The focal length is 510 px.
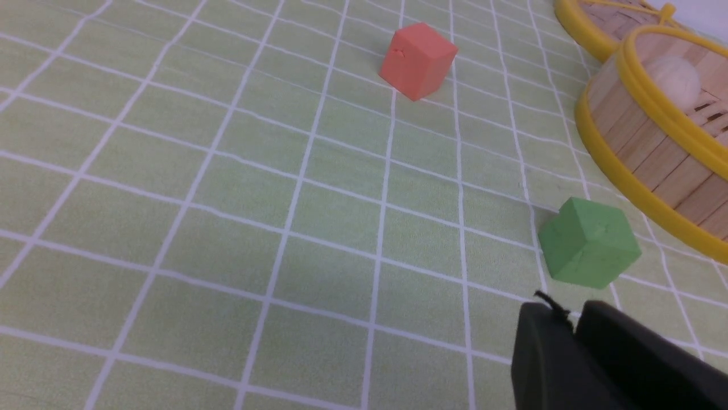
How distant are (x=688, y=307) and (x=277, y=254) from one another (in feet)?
0.83

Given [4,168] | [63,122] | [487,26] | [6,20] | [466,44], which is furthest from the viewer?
[487,26]

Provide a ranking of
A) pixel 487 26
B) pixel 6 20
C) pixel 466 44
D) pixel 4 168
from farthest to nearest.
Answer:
pixel 487 26
pixel 466 44
pixel 6 20
pixel 4 168

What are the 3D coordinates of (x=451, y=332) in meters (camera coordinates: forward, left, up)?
(0.244, -0.040, -0.058)

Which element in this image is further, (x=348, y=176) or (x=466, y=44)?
(x=466, y=44)

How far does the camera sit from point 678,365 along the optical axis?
0.299 ft

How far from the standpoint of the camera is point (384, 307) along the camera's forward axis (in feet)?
0.79

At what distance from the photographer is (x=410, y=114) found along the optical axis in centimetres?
35.3

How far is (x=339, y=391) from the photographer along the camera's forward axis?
20.7cm

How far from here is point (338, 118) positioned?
0.32 m

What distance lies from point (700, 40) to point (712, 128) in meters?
0.09

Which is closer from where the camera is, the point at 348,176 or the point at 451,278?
the point at 451,278

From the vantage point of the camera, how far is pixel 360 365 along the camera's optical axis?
0.22 m

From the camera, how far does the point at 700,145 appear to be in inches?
13.00

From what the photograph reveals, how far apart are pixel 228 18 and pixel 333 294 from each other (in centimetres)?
22.3

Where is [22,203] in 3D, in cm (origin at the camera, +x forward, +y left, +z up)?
(21.6, 14.4, 0.4)

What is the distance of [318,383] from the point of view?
206mm

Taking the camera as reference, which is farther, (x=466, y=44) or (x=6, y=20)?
(x=466, y=44)

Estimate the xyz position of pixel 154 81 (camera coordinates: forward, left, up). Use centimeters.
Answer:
(29.0, 11.9, 7.3)

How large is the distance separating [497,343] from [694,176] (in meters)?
0.20

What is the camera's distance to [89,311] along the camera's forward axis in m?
0.20

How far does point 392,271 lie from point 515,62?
0.947 feet

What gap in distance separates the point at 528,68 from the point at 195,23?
287 mm
